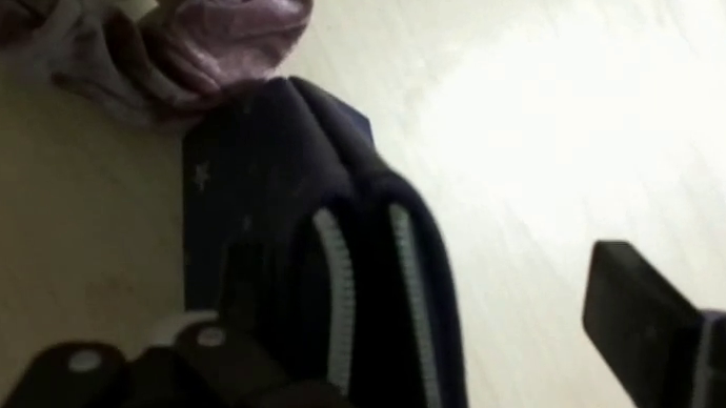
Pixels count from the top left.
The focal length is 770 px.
> Please estimate how far pixel (181, 9) lies from the purse at (338, 174).
Approx. 93 mm
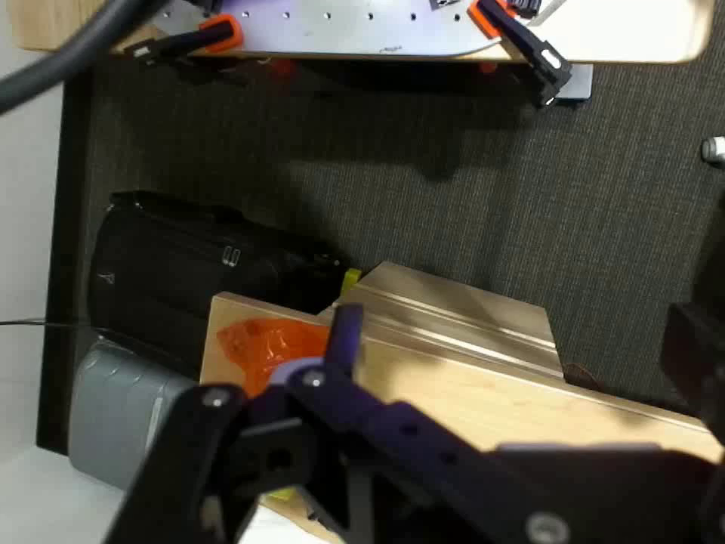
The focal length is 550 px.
> Please estimate how far the black suitcase at (177, 265) lies from pixel (391, 166).
Approx. 548 mm
